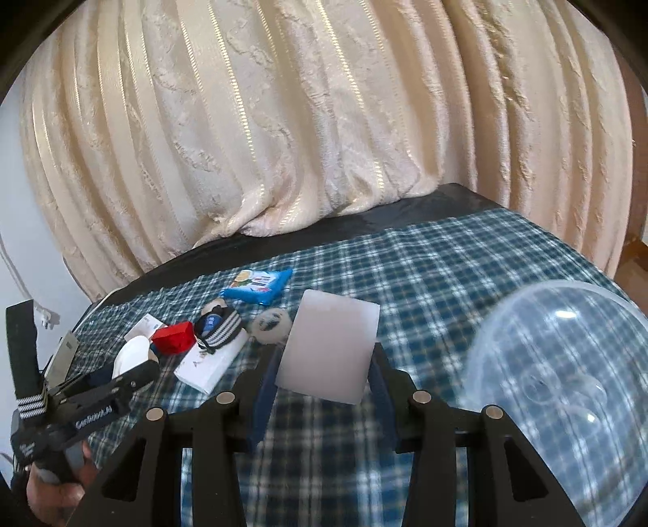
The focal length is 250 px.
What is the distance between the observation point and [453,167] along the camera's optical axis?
48.4cm

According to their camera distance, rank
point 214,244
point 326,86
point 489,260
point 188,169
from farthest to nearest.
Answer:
point 214,244 > point 188,169 > point 326,86 > point 489,260

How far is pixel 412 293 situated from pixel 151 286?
1.801 feet

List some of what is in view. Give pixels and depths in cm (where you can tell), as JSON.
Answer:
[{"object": "bowl", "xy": [567, 385]}, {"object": "frosted white card", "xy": [330, 345], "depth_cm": 11.5}]

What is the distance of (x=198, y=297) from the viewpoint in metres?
0.375

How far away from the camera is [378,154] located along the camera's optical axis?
0.437 metres

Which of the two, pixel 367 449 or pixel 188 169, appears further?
pixel 188 169

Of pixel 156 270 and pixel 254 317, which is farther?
pixel 156 270

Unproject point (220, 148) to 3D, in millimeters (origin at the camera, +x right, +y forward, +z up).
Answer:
(-215, 426, 280)

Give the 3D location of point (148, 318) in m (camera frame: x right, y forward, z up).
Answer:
(-0.287, 0.328, -0.053)

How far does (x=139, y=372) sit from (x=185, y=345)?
4.11 inches

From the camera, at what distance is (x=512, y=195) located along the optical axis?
1.562 feet

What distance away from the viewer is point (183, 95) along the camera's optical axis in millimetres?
327

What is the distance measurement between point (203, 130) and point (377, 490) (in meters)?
0.585

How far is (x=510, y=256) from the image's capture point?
251 millimetres

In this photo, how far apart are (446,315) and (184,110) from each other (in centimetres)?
55.6

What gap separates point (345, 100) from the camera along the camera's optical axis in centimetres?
37.8

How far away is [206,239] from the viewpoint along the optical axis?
0.529m
